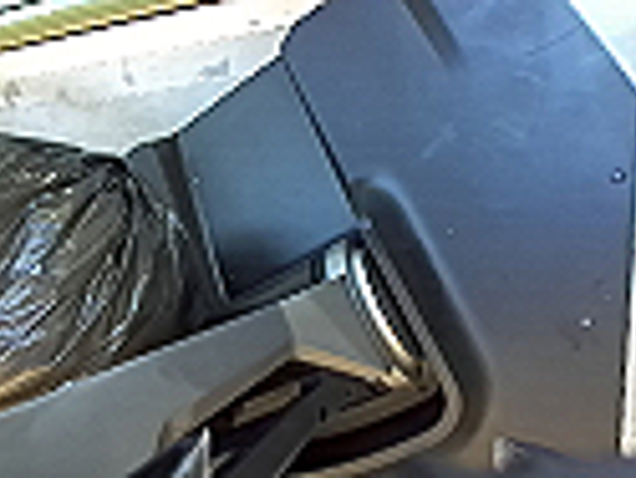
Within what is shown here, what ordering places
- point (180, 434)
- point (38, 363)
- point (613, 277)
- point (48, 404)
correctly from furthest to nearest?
point (613, 277) → point (38, 363) → point (180, 434) → point (48, 404)

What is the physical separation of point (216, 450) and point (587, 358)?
281 mm

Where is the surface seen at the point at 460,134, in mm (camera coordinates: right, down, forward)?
(124, -92, 411)

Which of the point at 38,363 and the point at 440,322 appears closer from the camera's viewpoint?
the point at 38,363

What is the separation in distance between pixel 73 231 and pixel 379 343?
0.779 ft

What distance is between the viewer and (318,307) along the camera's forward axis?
1.083 feet

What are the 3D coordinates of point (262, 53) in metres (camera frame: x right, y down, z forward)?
(-0.090, -0.299, 0.735)

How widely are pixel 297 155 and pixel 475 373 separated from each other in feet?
0.91

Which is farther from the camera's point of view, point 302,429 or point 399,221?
point 399,221

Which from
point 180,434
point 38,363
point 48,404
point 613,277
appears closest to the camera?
point 48,404

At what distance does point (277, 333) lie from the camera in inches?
11.56

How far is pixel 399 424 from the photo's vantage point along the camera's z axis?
1.322 feet

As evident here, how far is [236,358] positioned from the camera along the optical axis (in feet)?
0.83

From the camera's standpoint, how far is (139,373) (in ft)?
0.64

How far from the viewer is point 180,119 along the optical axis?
802mm

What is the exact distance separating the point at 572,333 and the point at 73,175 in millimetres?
397

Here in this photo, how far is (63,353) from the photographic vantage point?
0.28 metres

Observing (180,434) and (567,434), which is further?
(567,434)

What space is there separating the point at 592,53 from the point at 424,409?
1.061 feet

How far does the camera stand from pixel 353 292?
0.36m

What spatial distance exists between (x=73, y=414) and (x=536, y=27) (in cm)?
43.5

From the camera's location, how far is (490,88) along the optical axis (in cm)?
40.7

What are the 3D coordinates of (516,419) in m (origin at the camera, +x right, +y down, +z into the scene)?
(0.155, 0.142, 0.368)
